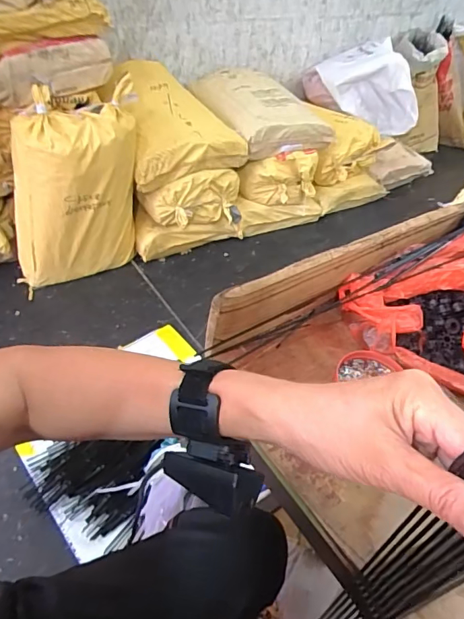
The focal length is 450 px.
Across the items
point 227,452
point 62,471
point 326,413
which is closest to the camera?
point 326,413

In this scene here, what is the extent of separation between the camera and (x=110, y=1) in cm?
178.5

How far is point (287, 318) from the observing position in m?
0.564

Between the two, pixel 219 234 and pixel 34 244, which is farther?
pixel 219 234

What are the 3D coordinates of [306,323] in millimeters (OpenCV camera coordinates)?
(95, 18, 567)

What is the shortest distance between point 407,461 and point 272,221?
189.6 cm

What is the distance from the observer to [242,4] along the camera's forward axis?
2.092 meters

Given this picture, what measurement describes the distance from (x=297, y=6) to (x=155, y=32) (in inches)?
30.37

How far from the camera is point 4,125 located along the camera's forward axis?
149.6cm

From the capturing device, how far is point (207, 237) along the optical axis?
1.932m

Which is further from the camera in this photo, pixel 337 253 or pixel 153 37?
pixel 153 37

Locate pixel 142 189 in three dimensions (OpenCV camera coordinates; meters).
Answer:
(-0.326, -0.436, 1.632)

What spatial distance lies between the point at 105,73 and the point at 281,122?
2.319ft

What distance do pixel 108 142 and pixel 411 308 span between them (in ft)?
4.029

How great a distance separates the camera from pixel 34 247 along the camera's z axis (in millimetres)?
1551

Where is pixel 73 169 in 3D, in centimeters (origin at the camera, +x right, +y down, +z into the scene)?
(-49.4, -43.7, 140.2)

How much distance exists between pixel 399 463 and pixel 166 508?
0.516m

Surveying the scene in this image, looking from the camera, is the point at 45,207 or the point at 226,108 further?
the point at 226,108

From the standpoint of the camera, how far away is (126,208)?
1642 mm

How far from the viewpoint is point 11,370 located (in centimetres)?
32.3

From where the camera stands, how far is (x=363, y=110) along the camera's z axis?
2349mm

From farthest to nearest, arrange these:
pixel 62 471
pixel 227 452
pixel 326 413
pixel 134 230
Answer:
pixel 134 230 → pixel 62 471 → pixel 227 452 → pixel 326 413

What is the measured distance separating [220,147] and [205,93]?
0.516 meters
